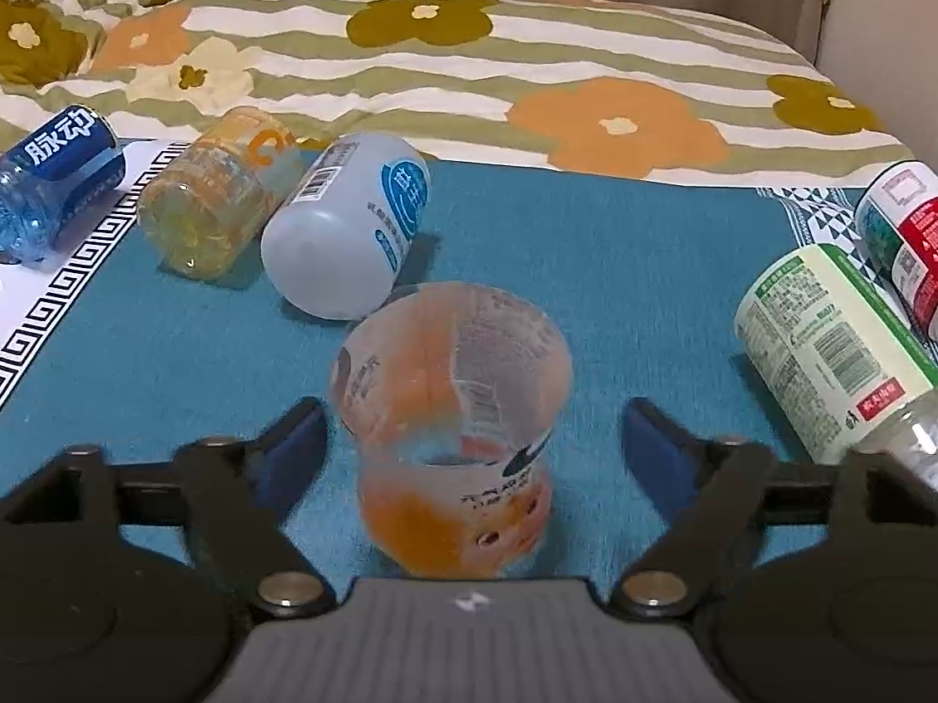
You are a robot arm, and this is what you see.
- If pixel rows were numbered from the bottom of the photo upward, which of the green-label bottle at x=852, y=354 or the white bottle at x=349, y=238 would sit on a higher-numbered row?
= the white bottle
- If the green-label bottle at x=852, y=354 tows the yellow cup behind it, which way is the pair heading in the image, left or right?
= right
- If a tape measure were stretched from the yellow cup to the blue bottle at x=46, y=188, which way would it unroll in the image, left or right?
= left
- Which half of the photo, left or right, would you crop off to get rid of the blue bottle at x=46, y=188?
= left
- If the camera fired its flash, would the blue bottle at x=46, y=188 catch less of that light than the green-label bottle at x=852, y=354?
= yes
- If the aim is to nudge the green-label bottle at x=852, y=354 so it ends up further from the white bottle at x=349, y=238, should the gripper contact the green-label bottle at x=852, y=354 on its right or left side from the camera's perspective?
= left
